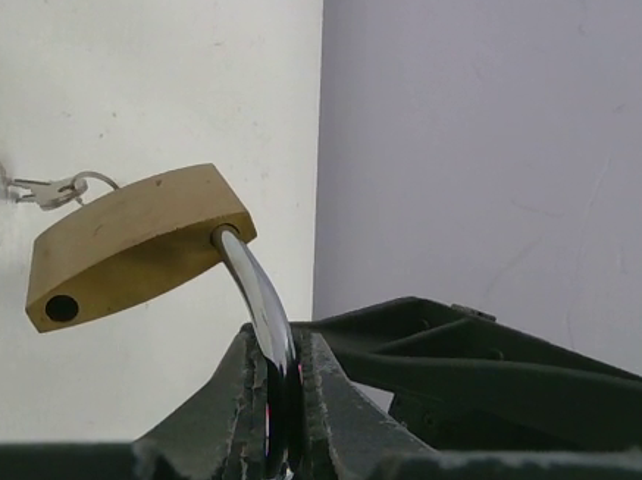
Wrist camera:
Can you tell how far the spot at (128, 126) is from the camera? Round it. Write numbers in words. Thirty-one centimetres
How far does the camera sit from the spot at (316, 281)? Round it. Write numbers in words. Seventy-four centimetres
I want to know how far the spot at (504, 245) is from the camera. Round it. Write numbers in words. Sixty-nine centimetres
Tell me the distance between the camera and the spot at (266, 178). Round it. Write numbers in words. Fifty-three centimetres
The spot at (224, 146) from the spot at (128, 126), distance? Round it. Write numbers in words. Thirteen centimetres
